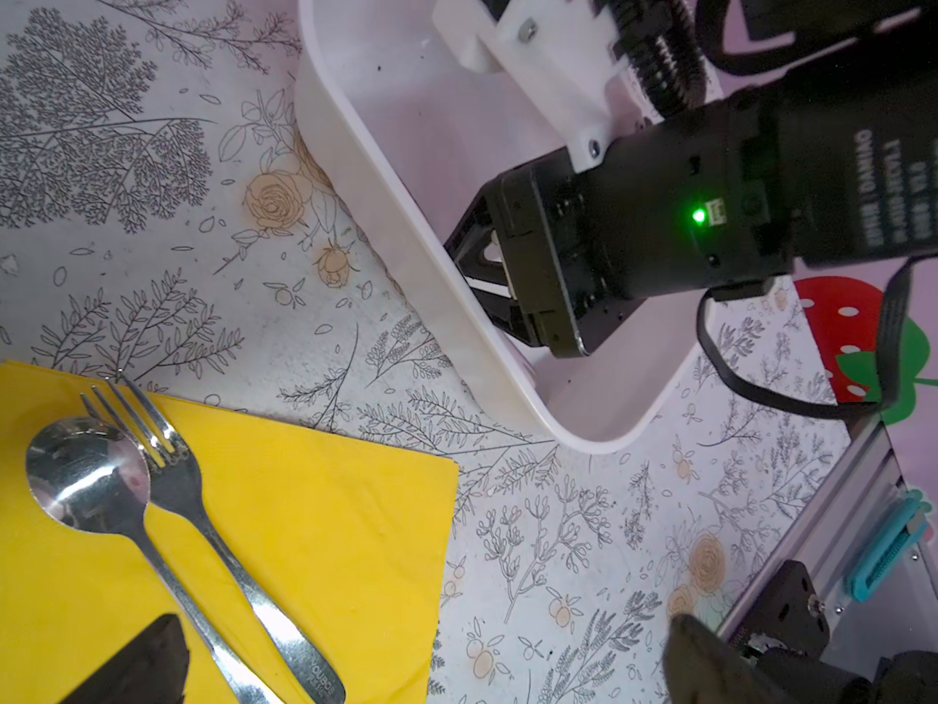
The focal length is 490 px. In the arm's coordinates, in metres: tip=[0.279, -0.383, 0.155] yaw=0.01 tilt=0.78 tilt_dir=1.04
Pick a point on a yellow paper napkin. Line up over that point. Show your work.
Yellow paper napkin: at (330, 510)
Spot straight below the gripper: (280, 540)
Error right in the image ≈ 0.022 m
Error up in the image ≈ 0.011 m
Image right, in the arm's axes = (cos(yaw), sin(yaw)) = (cos(0.01), sin(0.01)) = (1.000, 0.010)
Image up, in the arm's axes = (-sin(yaw), cos(yaw)) = (-0.010, 1.000)
Move = error right · image right + error up · image up = 0.022 · (1.000, 0.010) + 0.011 · (-0.010, 1.000) = (0.022, 0.011) m
Goal = tip + move = (0.279, -0.383) + (0.022, 0.011) = (0.301, -0.372) m
Length of the move = √(0.022² + 0.011²) = 0.025 m
Lined up before moving (within 0.02 m)? 0.025 ≥ 0.02, so no
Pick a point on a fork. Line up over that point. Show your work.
Fork: at (175, 471)
Spot straight below the gripper: (280, 540)
Error right in the image ≈ -0.045 m
Error up in the image ≈ 0.029 m
Image right, in the arm's axes = (cos(yaw), sin(yaw)) = (cos(0.01), sin(0.01)) = (1.000, 0.010)
Image up, in the arm's axes = (-sin(yaw), cos(yaw)) = (-0.010, 1.000)
Move = error right · image right + error up · image up = -0.045 · (1.000, 0.010) + 0.029 · (-0.010, 1.000) = (-0.045, 0.029) m
Goal = tip + move = (0.279, -0.383) + (-0.045, 0.029) = (0.234, -0.354) m
Length of the move = √((-0.045)² + 0.029²) = 0.054 m
Lined up before moving (within 0.02 m)? 0.054 ≥ 0.02, so no
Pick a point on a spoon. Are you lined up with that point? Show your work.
Spoon: at (88, 474)
Spot straight below the gripper: (280, 540)
Error right in the image ≈ -0.073 m
Error up in the image ≈ 0.029 m
Image right, in the arm's axes = (cos(yaw), sin(yaw)) = (cos(0.01), sin(0.01)) = (1.000, 0.010)
Image up, in the arm's axes = (-sin(yaw), cos(yaw)) = (-0.010, 1.000)
Move = error right · image right + error up · image up = -0.073 · (1.000, 0.010) + 0.029 · (-0.010, 1.000) = (-0.073, 0.028) m
Goal = tip + move = (0.279, -0.383) + (-0.073, 0.028) = (0.206, -0.355) m
Length of the move = √((-0.073)² + 0.028²) = 0.078 m
Lined up (within 0.02 m)? 0.078 ≥ 0.02, so no
